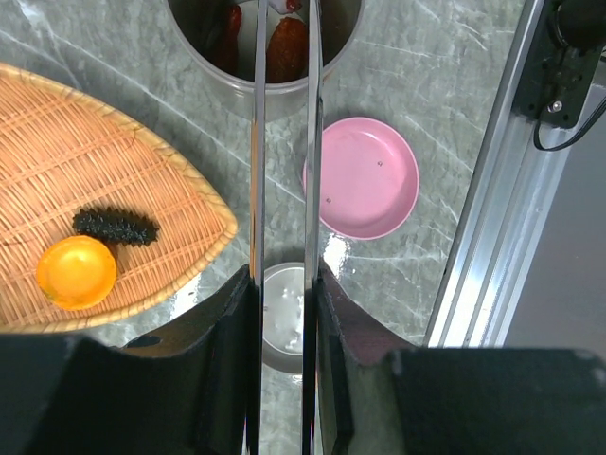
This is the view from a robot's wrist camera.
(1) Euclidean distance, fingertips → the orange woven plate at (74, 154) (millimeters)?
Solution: 271
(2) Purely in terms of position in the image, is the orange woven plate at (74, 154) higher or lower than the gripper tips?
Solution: higher
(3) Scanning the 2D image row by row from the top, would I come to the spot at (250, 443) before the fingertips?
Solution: no
